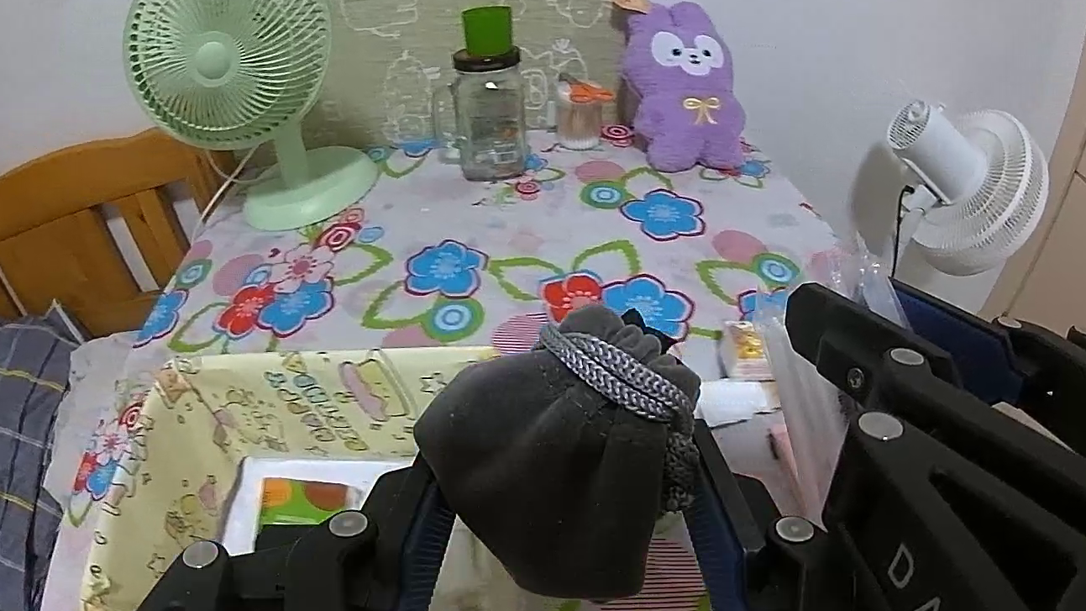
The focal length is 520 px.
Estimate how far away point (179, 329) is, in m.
0.386
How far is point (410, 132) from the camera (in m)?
0.654
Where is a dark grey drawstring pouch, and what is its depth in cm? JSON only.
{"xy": [561, 462], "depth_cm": 9.2}
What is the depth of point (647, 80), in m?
0.562
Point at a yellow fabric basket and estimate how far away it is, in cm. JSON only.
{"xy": [224, 418], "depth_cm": 25.4}
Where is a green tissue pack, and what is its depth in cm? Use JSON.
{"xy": [301, 499], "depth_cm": 24.0}
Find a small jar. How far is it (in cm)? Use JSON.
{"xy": [581, 115], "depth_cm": 59.2}
